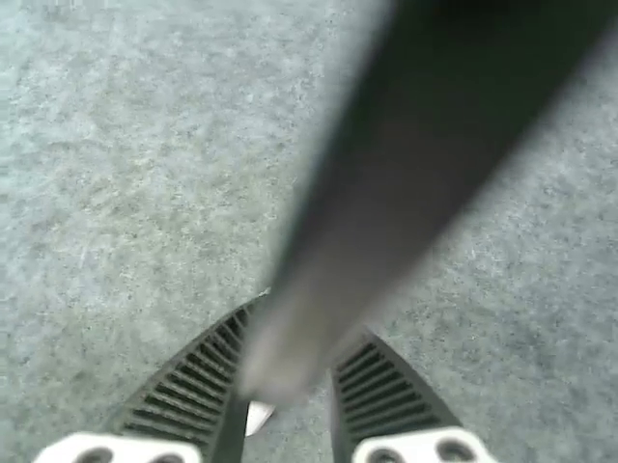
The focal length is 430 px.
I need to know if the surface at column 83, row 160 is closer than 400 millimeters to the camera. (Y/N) Y
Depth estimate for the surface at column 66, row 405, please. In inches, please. 7.3 inches
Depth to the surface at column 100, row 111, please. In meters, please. 0.228 meters
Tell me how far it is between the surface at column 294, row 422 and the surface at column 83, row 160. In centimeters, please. 16.3 centimeters
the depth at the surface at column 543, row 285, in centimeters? 18.6 centimeters
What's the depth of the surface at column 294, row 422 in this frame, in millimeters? 177 millimeters
